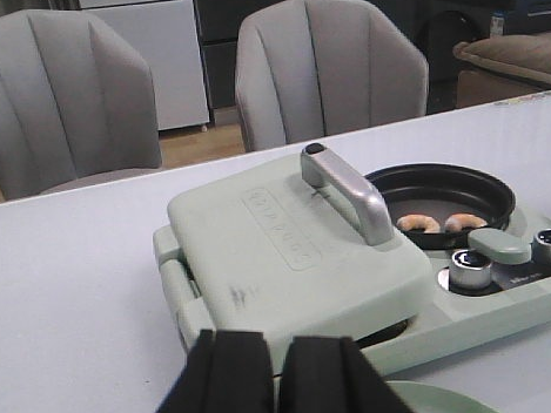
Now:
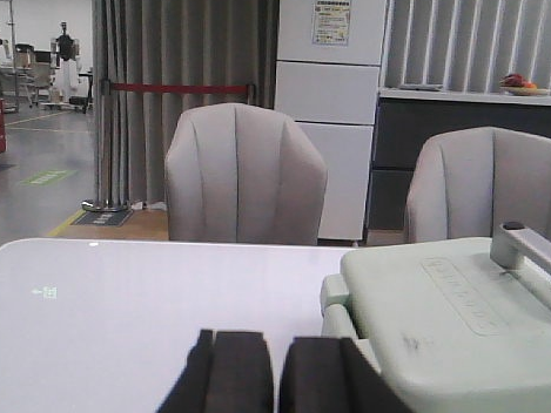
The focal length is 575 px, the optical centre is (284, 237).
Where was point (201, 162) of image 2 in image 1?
[6, 87]
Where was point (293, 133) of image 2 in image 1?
[102, 33]
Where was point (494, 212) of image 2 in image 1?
[320, 87]
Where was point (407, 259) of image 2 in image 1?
[228, 196]
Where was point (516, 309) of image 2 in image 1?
[326, 233]
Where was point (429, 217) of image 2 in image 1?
[260, 105]
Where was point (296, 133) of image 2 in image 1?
[106, 32]
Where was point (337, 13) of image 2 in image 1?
out of view
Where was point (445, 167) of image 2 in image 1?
[266, 48]
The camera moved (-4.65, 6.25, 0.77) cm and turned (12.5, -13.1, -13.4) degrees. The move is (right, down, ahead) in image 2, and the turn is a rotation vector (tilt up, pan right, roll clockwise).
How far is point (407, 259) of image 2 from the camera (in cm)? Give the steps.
In image 1: (228, 196)
Lens distortion: small
With the camera's turn undone = (228, 196) rotated by (-12.5, 13.1, 13.4) degrees = (356, 325)
Parallax in y = 325 - 259 = 66 px
Pixels from centre = 325 - 237 = 88 px
Depth = (focal length * move down - pixels from centre * move ahead) / parallax = (575 * 6.25 - 88 * 0.77) / 66 = (3593.75 - 67.76) / 66 = 3525.99 / 66 = 53.4 cm
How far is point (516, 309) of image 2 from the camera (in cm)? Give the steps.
In image 1: (326, 233)
Lens distortion: small
With the camera's turn undone = (326, 233) rotated by (-12.5, 13.1, 13.4) degrees = (449, 389)
Parallax in y = 389 - 309 = 80 px
Pixels from centre = 389 - 237 = 152 px
Depth = (focal length * move down - pixels from centre * move ahead) / parallax = (575 * 6.25 - 152 * 0.77) / 80 = (3593.75 - 117.04) / 80 = 3476.71 / 80 = 43.5 cm
